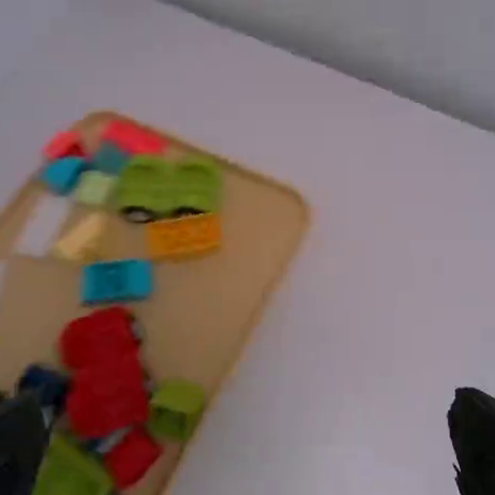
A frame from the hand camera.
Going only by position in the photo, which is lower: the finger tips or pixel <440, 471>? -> Pixel <440, 471>
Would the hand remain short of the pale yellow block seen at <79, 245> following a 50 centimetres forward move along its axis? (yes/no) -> No
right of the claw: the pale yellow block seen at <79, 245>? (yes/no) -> No
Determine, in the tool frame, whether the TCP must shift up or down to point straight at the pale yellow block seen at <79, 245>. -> Down
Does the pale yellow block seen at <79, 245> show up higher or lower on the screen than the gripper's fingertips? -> Higher
